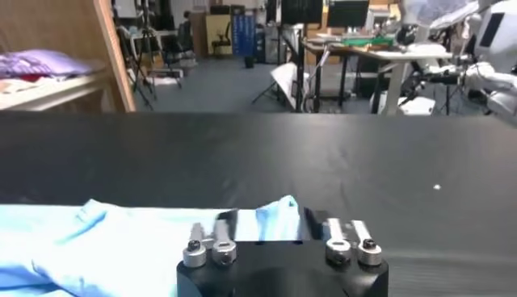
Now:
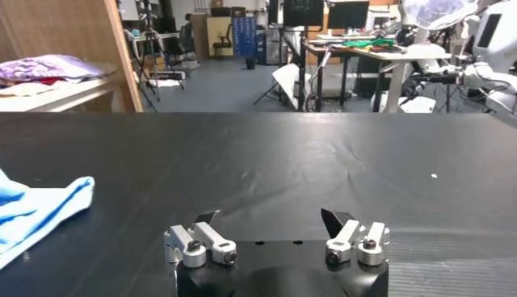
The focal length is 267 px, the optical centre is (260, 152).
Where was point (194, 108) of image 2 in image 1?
[191, 107]
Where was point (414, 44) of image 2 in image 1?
[414, 43]
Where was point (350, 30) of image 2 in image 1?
[349, 29]
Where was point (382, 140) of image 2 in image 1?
[380, 145]
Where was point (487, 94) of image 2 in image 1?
[488, 95]
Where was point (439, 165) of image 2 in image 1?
[442, 174]
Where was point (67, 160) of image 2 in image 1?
[32, 164]
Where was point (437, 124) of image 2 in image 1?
[436, 128]
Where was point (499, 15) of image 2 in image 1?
[502, 14]
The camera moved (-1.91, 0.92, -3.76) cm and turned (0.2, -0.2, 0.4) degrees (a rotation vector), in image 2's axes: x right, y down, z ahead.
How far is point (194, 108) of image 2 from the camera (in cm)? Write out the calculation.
In image 1: (191, 107)
Lens distortion: small
Without the rotation = (191, 107) rotated by (-0.2, 0.2, -0.4) degrees = (192, 108)
Shift in x = 192 - 194 = -2 px, too small to triangulate
Depth ≈ 338.3 cm
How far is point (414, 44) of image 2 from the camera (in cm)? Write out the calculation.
In image 1: (414, 43)
Lens distortion: small
Without the rotation = (414, 43) rotated by (-0.2, 0.2, -0.4) degrees = (414, 43)
Shift in y = 43 - 44 = -1 px, too small to triangulate
Depth ≈ 142.1 cm
